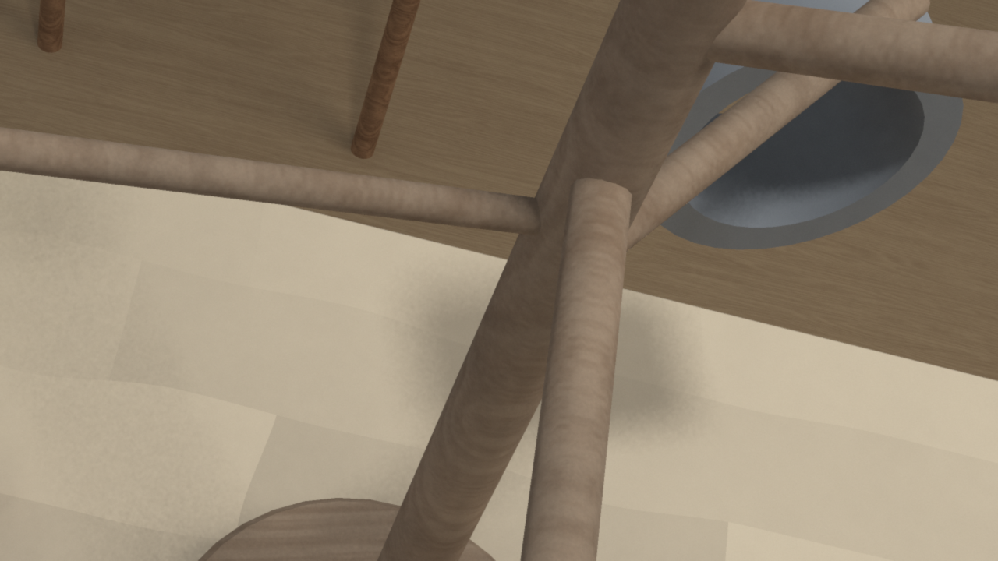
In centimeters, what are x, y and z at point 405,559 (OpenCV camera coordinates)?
(-2.8, 8.2, 50.7)

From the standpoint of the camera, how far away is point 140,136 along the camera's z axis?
194.4 centimetres

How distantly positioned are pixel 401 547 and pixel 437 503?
34 millimetres

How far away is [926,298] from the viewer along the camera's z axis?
2.106m

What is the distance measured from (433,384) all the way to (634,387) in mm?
86

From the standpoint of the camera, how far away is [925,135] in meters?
0.526

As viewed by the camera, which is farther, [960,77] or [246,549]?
[246,549]

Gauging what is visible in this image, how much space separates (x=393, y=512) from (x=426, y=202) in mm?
283

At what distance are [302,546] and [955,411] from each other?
0.305 m

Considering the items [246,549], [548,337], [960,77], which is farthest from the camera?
[246,549]

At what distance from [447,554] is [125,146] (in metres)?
0.196

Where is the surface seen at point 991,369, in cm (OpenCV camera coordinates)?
(59.1, 10.7, 206.5)

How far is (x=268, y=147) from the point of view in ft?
6.503

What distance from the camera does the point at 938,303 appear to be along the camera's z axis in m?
2.107

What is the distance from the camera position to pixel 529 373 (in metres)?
0.424

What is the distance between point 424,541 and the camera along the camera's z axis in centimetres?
49.5

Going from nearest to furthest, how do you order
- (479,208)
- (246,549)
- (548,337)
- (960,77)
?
(960,77) < (479,208) < (548,337) < (246,549)

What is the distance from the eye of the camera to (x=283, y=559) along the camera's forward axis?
2.015ft

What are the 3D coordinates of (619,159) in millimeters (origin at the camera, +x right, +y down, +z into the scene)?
(25, -25, 359)

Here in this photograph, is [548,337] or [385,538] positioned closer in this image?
[548,337]

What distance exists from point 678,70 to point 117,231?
406 mm

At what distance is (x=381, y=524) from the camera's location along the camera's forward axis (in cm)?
63.2

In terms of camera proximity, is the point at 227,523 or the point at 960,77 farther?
the point at 227,523
